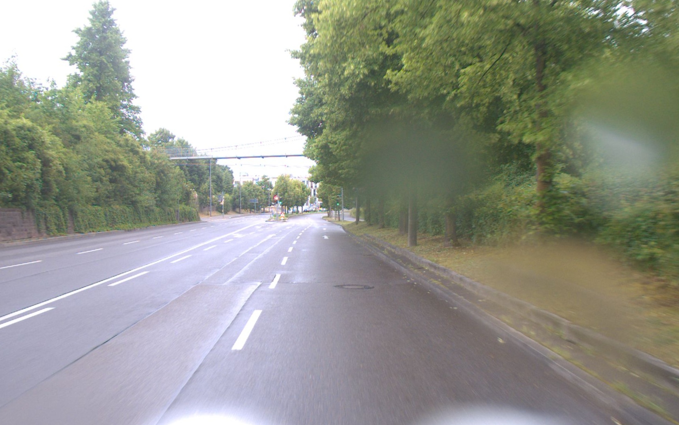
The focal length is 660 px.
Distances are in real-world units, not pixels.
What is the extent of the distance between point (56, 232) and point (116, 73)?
3805cm

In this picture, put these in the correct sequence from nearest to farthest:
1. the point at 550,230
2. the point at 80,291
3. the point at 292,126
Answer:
the point at 550,230
the point at 80,291
the point at 292,126

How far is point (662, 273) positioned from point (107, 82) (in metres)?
62.3

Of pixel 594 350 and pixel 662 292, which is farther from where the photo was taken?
pixel 662 292

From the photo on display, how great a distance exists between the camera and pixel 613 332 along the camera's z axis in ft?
21.8

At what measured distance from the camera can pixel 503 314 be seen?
893 centimetres

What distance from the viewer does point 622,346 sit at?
6122 millimetres

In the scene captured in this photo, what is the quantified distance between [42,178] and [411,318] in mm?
25226

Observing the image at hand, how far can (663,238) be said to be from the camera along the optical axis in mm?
9071

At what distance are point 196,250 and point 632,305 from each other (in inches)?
754

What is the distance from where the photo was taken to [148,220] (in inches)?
1976

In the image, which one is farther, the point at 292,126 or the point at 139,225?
the point at 139,225

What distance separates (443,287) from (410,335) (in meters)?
4.30

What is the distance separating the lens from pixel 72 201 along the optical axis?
33.6m

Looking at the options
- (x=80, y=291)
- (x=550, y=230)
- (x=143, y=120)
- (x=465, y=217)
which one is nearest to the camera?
(x=550, y=230)

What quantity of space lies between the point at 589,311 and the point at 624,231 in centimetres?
274

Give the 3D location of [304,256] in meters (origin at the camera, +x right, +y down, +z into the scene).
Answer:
(-1.20, 1.43, 22.46)

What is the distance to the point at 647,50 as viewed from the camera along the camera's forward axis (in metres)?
12.1

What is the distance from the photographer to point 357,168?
1791 inches

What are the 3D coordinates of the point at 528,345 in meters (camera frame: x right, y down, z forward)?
(2.10, 1.40, 7.26)

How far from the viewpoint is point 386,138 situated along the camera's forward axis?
2893 centimetres

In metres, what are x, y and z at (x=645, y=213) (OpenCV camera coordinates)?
(4.33, 0.01, 9.26)

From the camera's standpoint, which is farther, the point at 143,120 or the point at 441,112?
the point at 143,120
